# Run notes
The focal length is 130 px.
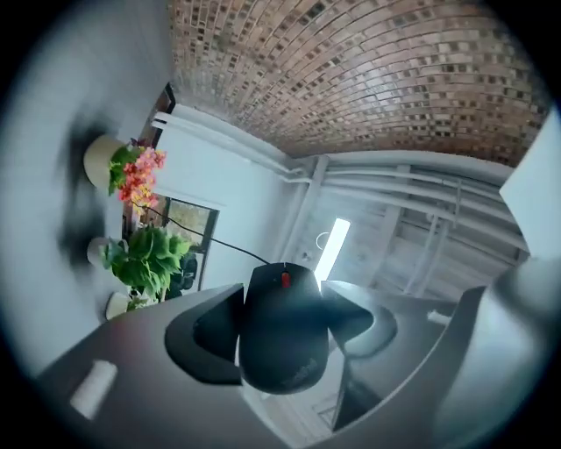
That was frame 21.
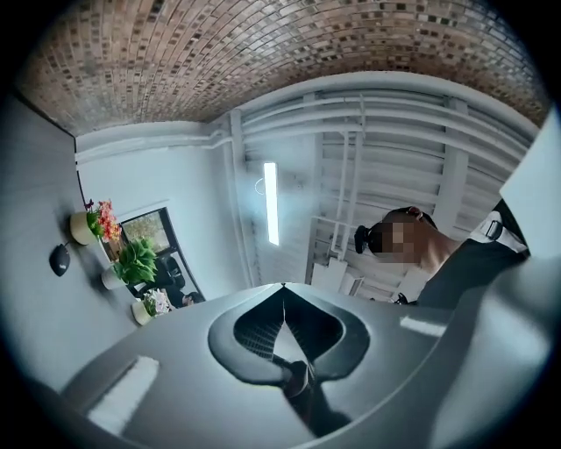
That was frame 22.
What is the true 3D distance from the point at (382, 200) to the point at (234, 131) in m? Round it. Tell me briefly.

About 2.3 m.

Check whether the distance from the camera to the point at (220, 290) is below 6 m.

Yes.

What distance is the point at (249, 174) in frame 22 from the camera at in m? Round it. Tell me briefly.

Estimated at 2.6 m.

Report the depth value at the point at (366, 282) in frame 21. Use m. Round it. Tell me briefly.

1.3 m, roughly.

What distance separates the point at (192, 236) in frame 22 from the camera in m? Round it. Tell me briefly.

It's about 2.4 m away.

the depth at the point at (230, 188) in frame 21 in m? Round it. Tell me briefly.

Roughly 2.1 m.

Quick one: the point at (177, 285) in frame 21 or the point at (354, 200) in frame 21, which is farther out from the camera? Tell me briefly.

Probably the point at (354, 200) in frame 21.

